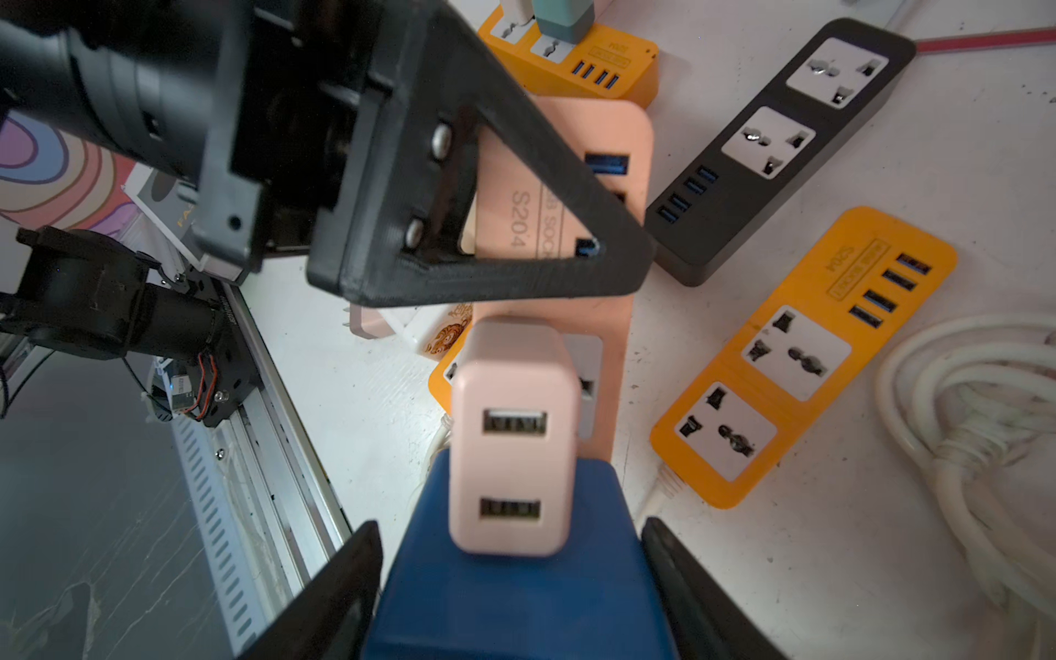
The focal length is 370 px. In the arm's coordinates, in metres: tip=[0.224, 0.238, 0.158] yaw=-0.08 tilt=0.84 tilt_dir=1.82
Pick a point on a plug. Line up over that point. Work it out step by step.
Plug: at (515, 386)
Where the gripper would land: (514, 540)
Error right in the image ~ 0.011 m
Error up in the image ~ 0.031 m
Image right, in the arm's axes = (cos(yaw), sin(yaw)) = (cos(-0.08), sin(-0.08)) = (0.997, -0.080)
Image up, in the arm's axes = (-sin(yaw), cos(yaw)) = (0.080, 0.997)
Move = error right * image right + error up * image up = 0.011 * (0.997, -0.080) + 0.031 * (0.080, 0.997) = (0.013, 0.030) m
Target = tip + move = (0.224, 0.238) + (0.013, 0.030) = (0.237, 0.268) m
Distance to move = sqrt(0.013**2 + 0.030**2) = 0.033 m
Lined up before moving (within 0.02 m)? 0.033 >= 0.02, so no
